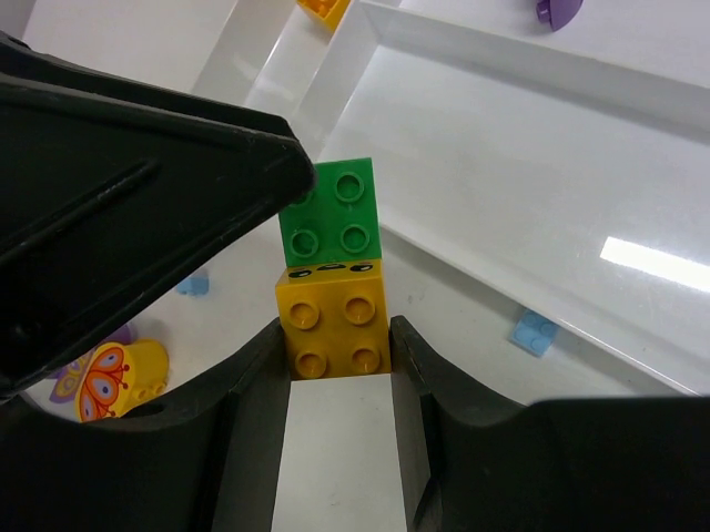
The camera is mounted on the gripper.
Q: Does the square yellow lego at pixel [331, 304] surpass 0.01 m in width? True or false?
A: true
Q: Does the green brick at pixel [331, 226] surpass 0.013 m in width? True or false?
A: true
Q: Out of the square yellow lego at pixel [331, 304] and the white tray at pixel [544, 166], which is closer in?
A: square yellow lego
